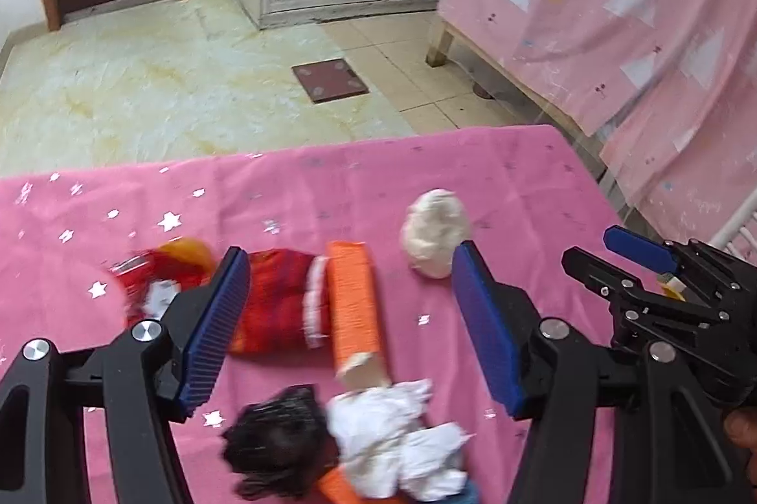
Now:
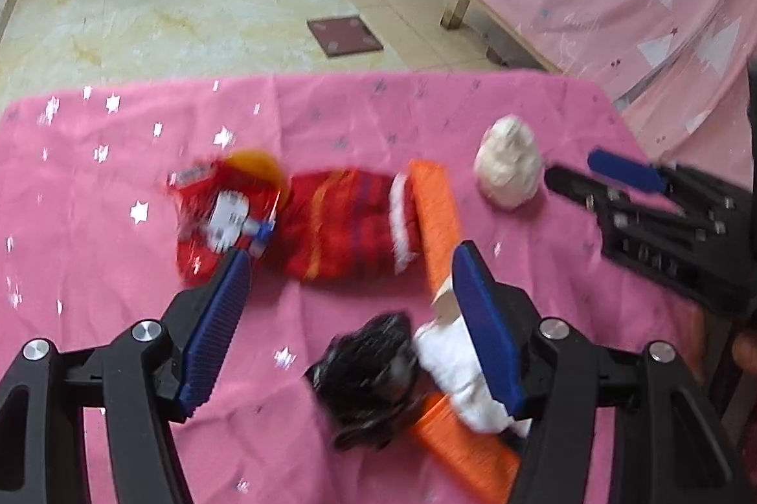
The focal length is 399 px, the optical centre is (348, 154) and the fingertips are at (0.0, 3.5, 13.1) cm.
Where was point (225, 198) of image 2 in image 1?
[159, 285]
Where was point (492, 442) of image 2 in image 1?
[391, 503]
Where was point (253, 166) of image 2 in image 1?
[186, 255]
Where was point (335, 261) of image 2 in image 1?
[256, 338]
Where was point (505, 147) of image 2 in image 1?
[427, 222]
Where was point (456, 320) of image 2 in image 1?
[368, 390]
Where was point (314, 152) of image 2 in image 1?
[248, 233]
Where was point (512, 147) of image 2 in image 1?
[435, 222]
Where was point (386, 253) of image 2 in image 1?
[299, 333]
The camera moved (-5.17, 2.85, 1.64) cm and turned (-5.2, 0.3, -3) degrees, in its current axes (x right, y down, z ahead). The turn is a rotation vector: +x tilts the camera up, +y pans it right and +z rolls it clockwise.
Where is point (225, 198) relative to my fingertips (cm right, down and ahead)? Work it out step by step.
In image 1: (159, 285)
Lens distortion: too large to triangulate
Depth by eye ≈ 18.8 cm
Right of the camera ≈ -6.0 cm
Down from the camera ≈ 2.2 cm
From the fingertips = (right, down, depth) - fingertips = (-6.0, 2.2, 18.8) - (0.0, 3.5, 13.1) = (-6.0, -1.3, 5.7) cm
Would closing now pinch that exact spot? no
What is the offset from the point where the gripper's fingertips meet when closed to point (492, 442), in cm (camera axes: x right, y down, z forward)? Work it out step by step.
In image 1: (391, 503)
Lens distortion: too large to triangulate
Depth by eye ≈ 13.6 cm
Right of the camera ≈ 6.5 cm
Down from the camera ≈ 13.0 cm
From the fingertips = (right, down, depth) - fingertips = (6.5, 13.0, 13.6) - (0.0, 3.5, 13.1) = (6.5, 9.5, 0.5) cm
Would closing now pinch that exact spot? no
